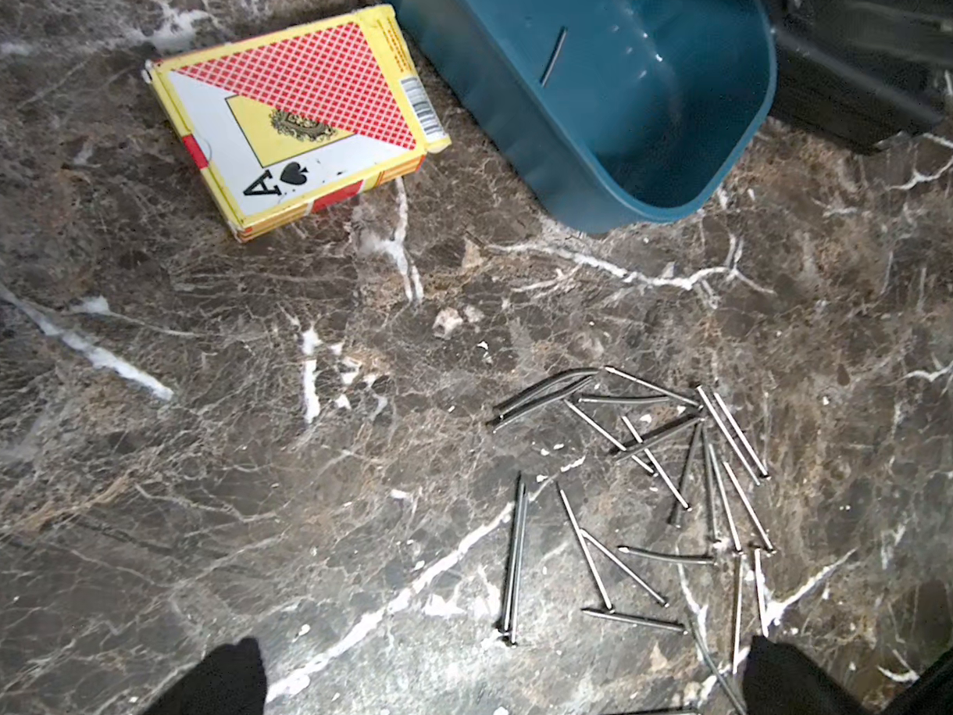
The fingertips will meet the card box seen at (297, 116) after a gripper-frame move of 88mm left, 77mm up and 182mm forward.
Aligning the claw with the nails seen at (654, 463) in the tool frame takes 89mm right and 103mm down.
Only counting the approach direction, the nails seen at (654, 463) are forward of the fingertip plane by 197mm.
